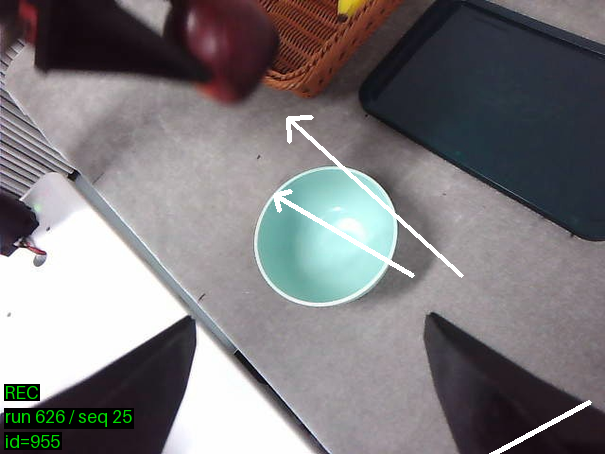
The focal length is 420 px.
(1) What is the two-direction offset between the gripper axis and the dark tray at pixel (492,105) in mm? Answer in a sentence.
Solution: The in-plane displacement between the gripper axis and the dark tray at pixel (492,105) amounts to 168 millimeters right and 32 millimeters up.
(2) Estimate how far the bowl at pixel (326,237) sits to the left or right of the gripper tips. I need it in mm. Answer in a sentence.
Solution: Taken left-right from the claw, the bowl at pixel (326,237) is located 15 millimeters right.
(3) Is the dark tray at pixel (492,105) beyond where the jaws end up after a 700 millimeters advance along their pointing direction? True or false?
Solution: false
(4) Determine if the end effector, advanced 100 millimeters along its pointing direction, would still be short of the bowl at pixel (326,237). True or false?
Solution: true
